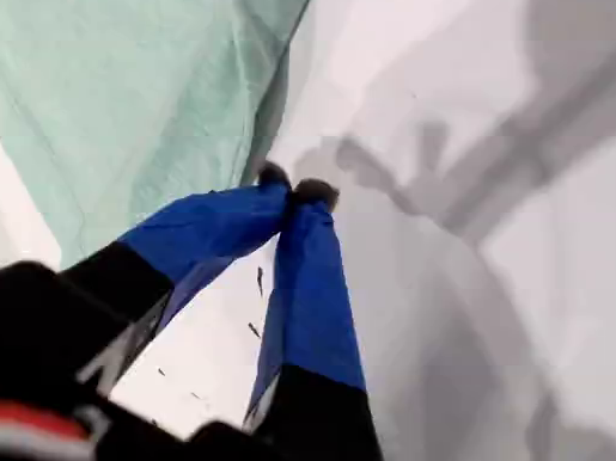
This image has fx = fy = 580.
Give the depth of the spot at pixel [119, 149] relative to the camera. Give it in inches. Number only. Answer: 8.8
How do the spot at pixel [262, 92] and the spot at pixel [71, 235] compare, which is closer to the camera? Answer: spot at pixel [262, 92]
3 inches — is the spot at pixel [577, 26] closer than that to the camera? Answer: Nope.
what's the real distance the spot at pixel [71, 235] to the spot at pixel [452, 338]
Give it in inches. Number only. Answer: 7.0
